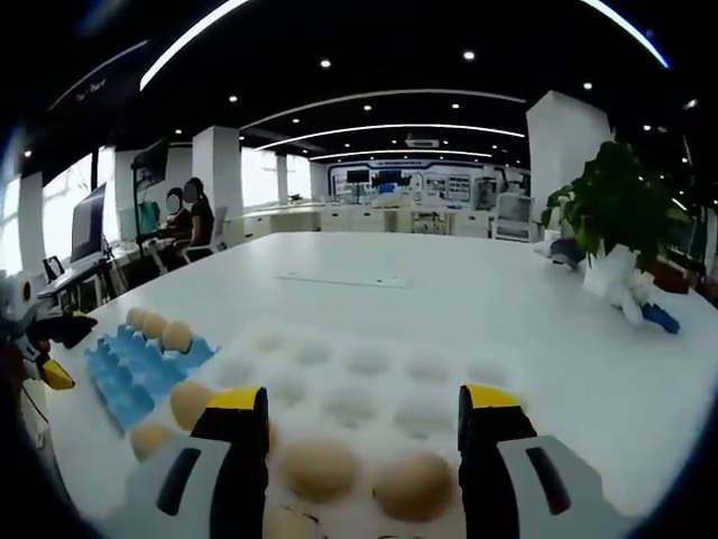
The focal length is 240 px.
Input: What depth does the camera see pixel (487,157) at?
a. 3.2 m
b. 5.2 m
c. 8.6 m
Output: b. 5.2 m
Input: Check if pixel (185,309) is closer to camera than pixel (462,192).
a. No
b. Yes
Output: b. Yes
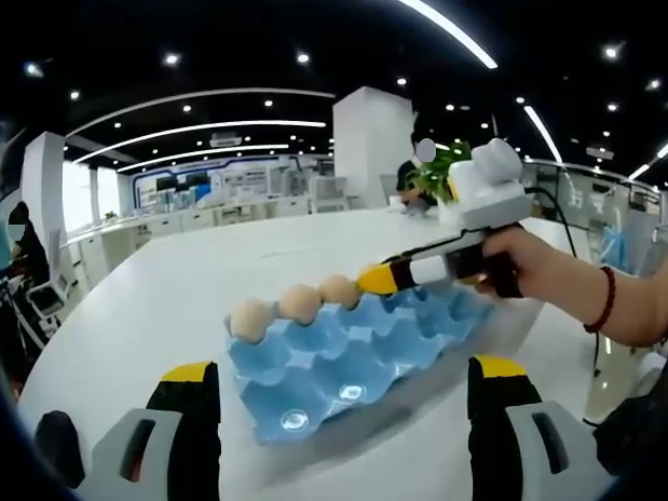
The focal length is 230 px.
Input: What depth does the camera see the green plant at (438,175) at?
a. 0.4 m
b. 0.2 m
c. 0.1 m
d. 0.8 m
Output: d. 0.8 m
Input: Check if pixel (213,160) is closer to camera than the blue egg tray at (357,353).
a. Yes
b. No
Output: b. No
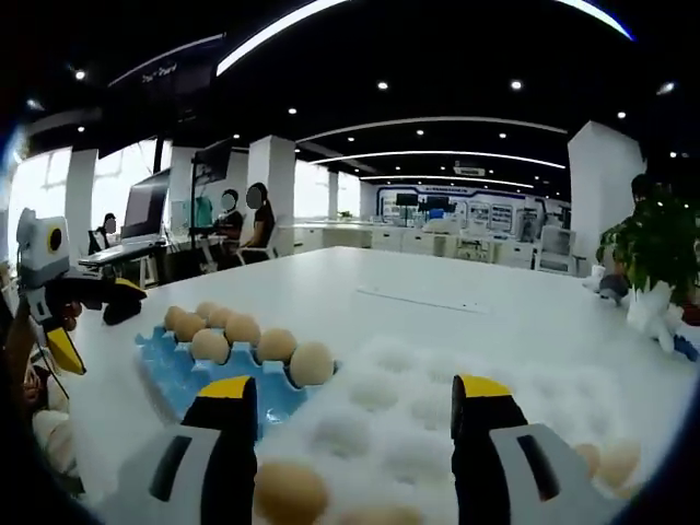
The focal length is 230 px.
Input: What depth does the camera see pixel (499,245) at?
a. 1.1 m
b. 2.3 m
Output: b. 2.3 m
Input: Check if the white tray at (438,405) is closer to camera than pixel (290,112).
a. Yes
b. No
Output: a. Yes
